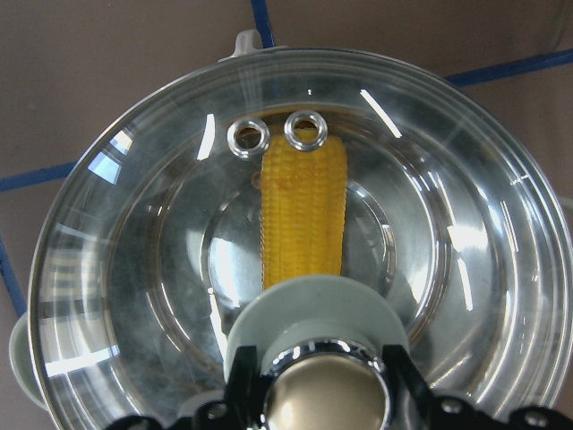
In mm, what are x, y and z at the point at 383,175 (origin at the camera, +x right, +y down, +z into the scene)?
(58, -24, 263)

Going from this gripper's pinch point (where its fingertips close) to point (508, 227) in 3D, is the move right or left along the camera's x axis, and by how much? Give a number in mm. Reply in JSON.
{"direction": "right", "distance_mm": 95}

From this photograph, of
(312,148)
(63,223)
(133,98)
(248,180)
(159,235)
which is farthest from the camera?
(133,98)

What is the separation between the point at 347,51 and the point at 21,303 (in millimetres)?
323

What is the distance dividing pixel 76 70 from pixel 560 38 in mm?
352

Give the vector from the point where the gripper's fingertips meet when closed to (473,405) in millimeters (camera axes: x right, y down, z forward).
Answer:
(38, -8, -49)

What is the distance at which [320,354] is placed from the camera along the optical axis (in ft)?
0.446

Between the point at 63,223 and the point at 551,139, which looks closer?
the point at 63,223

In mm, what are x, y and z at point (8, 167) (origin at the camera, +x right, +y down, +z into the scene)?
(-213, -34, 310)

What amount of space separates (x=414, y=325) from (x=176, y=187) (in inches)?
7.01

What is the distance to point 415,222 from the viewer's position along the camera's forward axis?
0.272 meters

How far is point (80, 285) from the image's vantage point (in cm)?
19.1

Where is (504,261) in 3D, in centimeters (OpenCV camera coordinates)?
(10.8, 2.5, 21.1)

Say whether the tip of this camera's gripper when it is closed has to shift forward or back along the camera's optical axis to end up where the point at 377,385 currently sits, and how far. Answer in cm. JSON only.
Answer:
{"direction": "back", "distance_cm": 2.4}

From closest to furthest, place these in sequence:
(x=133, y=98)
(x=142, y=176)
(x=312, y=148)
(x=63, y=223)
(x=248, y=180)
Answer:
1. (x=63, y=223)
2. (x=142, y=176)
3. (x=312, y=148)
4. (x=248, y=180)
5. (x=133, y=98)

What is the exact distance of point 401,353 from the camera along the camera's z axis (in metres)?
0.145

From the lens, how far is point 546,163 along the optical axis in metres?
0.320

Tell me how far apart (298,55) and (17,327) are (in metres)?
0.193

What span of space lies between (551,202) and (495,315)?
0.230 ft

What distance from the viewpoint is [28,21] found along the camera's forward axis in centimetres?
28.8

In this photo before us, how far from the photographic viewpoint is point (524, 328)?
0.681 ft

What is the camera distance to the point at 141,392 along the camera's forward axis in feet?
0.711

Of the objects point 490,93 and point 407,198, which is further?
point 490,93

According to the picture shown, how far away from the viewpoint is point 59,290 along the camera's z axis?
18.4 centimetres

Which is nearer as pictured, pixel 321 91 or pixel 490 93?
pixel 321 91

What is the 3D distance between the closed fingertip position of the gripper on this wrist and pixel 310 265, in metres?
0.080

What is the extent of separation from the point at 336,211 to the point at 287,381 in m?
0.115
